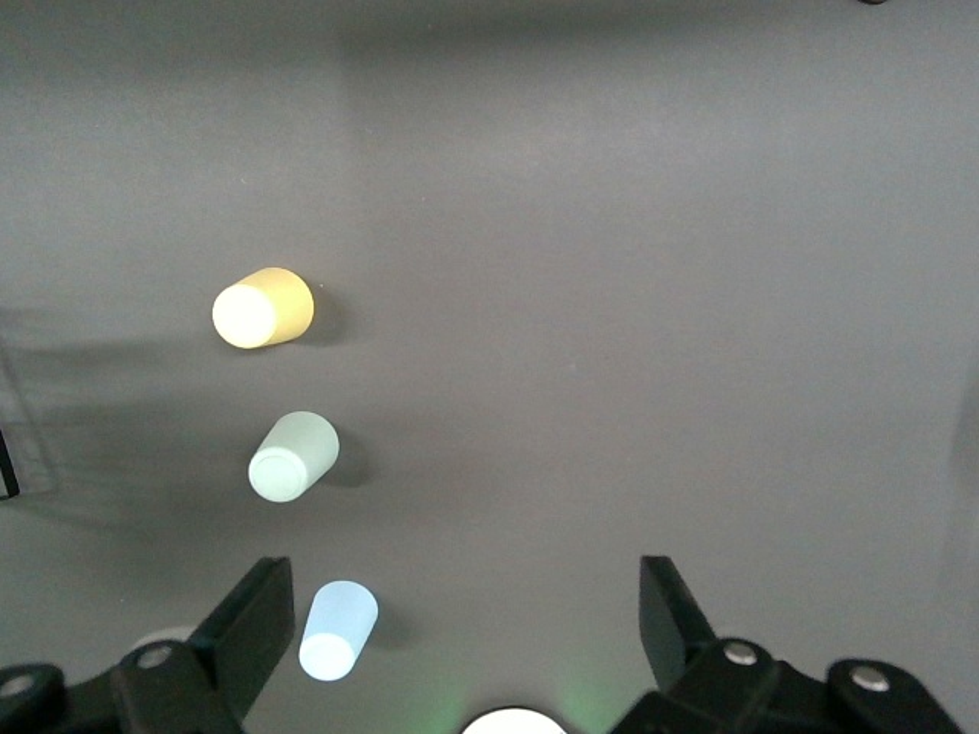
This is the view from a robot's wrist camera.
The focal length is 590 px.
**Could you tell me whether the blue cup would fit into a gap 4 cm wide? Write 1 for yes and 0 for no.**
0

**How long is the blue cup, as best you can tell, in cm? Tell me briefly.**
10.9 cm, roughly.

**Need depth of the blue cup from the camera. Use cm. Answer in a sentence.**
It's 60.9 cm away.

